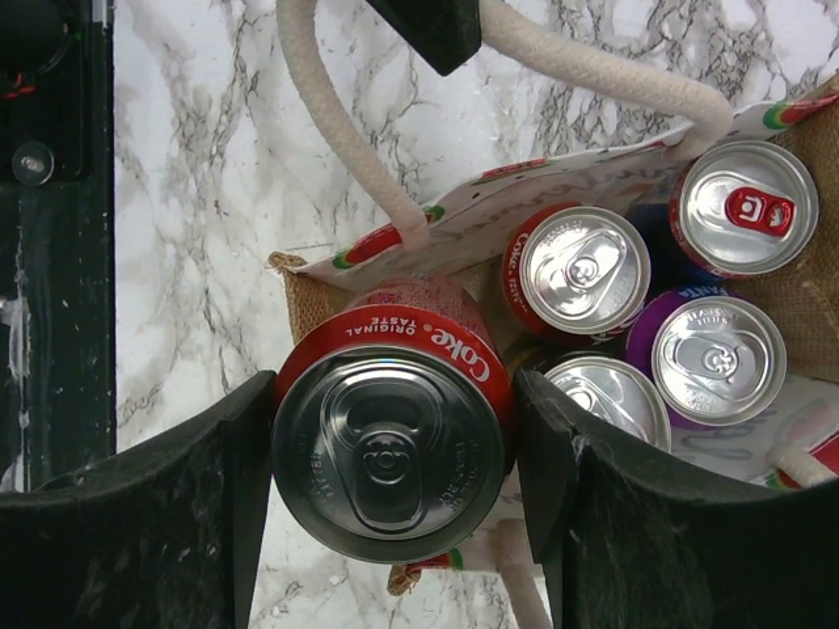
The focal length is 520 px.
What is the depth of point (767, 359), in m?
0.209
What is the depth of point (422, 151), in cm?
33.8
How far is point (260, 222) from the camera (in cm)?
34.6
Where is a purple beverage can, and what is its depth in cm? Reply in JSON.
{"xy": [712, 353], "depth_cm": 21.1}
